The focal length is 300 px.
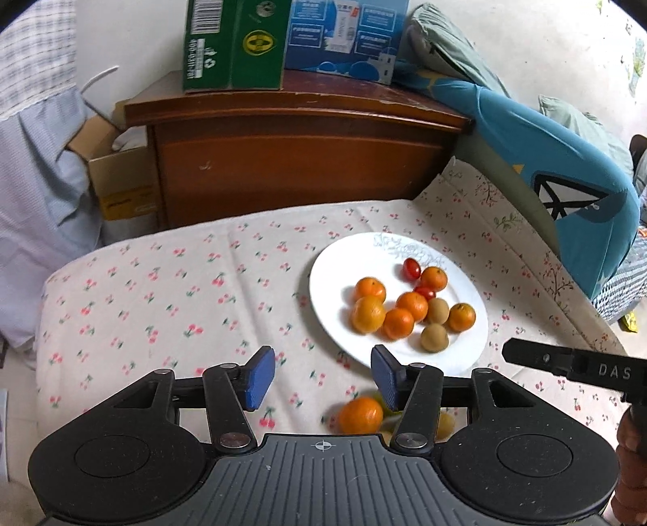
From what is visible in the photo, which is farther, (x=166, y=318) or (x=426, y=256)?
(x=426, y=256)

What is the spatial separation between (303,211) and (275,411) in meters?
0.274

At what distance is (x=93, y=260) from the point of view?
28.6cm

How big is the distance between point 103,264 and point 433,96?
1.936 ft

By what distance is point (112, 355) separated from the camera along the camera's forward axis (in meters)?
0.220

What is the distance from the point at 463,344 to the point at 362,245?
165 millimetres

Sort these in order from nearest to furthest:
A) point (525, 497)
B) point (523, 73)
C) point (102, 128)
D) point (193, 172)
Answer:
point (525, 497), point (193, 172), point (102, 128), point (523, 73)

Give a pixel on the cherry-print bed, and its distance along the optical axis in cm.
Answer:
(169, 292), 28.2 cm

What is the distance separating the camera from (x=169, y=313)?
0.264m

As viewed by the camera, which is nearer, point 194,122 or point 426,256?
point 194,122

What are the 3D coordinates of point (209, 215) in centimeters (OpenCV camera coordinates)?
(-16.3, -9.1, 39.6)

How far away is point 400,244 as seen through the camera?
37.7 centimetres

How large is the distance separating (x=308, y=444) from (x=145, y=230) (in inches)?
22.10

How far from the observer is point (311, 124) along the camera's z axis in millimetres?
346

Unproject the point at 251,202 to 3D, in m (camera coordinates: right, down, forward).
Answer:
(-0.103, -0.108, 0.406)

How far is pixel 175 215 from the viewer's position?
1.231 feet

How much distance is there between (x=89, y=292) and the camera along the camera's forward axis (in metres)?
0.258

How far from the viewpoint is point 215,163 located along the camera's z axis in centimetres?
34.3
